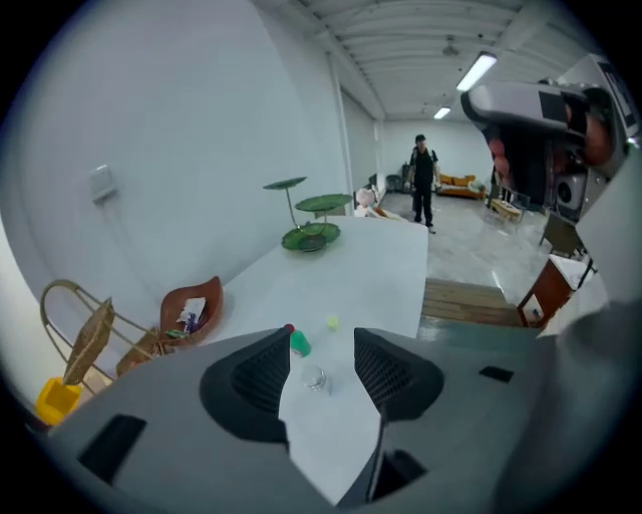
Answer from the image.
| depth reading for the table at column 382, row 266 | 18 inches |
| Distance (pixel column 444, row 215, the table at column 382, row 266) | 153 inches |
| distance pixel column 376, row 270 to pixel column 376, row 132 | 217 inches |
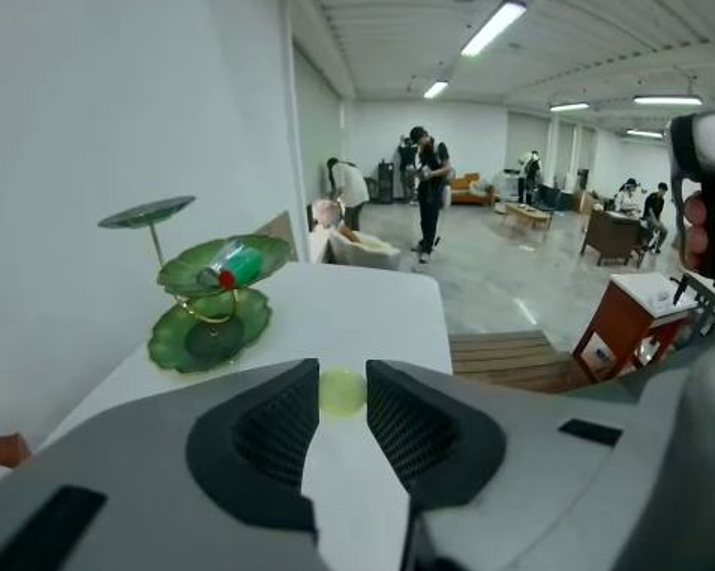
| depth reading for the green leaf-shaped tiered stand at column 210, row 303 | 18 inches |
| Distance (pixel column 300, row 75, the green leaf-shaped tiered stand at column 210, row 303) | 108 inches |
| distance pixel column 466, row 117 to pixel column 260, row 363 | 261 inches |
